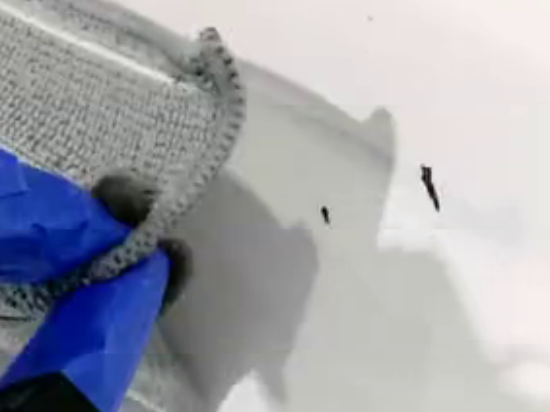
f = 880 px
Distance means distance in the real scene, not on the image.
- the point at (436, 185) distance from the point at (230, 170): 4.3cm.
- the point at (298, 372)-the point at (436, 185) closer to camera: The point at (436, 185).
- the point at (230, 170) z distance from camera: 18.0cm.
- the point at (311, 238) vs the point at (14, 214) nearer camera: The point at (14, 214).
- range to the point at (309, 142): 17.0cm.
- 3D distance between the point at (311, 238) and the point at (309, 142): 2.0cm.
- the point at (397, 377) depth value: 17.7cm.
